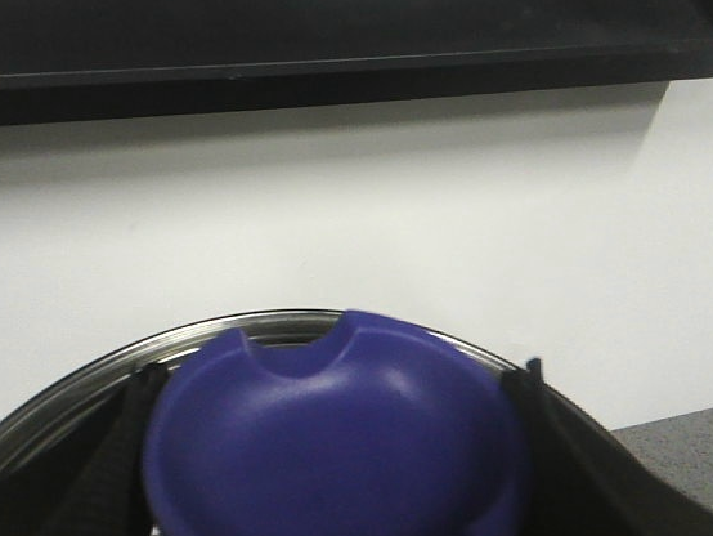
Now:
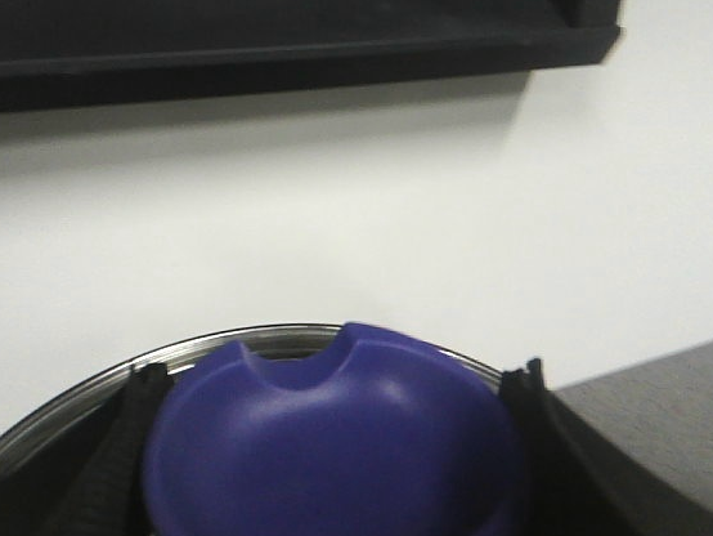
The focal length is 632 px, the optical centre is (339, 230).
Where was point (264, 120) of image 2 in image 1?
[391, 125]
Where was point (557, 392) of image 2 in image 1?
[674, 420]
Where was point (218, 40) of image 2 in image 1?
[361, 46]
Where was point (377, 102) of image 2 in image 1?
[504, 110]
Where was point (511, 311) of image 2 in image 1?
[630, 331]
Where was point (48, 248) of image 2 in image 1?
[184, 241]
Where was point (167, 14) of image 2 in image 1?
[315, 21]
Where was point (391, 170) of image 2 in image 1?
[514, 179]
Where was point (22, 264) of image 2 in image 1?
[160, 256]
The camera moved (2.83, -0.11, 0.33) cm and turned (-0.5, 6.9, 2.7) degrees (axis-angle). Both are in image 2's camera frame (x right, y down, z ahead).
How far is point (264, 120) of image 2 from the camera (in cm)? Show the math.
Same point in image 1: (391, 125)
Lens distortion: small
With the camera's turn undone = (391, 125) rotated by (0.5, -6.9, -2.7) degrees = (310, 119)
Shift in x = 310 − 264 = 46 px
Pixels from centre = 310 − 339 = -29 px
Depth = (focal length × move right − pixels from centre × move ahead) ÷ shift = (632 × 2.83 − (-29) × 0.33) ÷ 46 = (1788.56 − (-9.57)) ÷ 46 = 1798.13 ÷ 46 = 39.1 cm
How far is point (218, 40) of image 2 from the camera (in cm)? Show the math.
Same point in image 1: (361, 46)
Lens distortion: small
With the camera's turn undone = (361, 46) rotated by (0.5, -6.9, -2.7) degrees = (276, 40)
Shift in x = 276 − 218 = 58 px
Pixels from centre = 276 − 339 = -63 px
Depth = (focal length × move right − pixels from centre × move ahead) ÷ shift = (632 × 2.83 − (-63) × 0.33) ÷ 58 = (1788.56 − (-20.79)) ÷ 58 = 1809.35 ÷ 58 = 31.2 cm
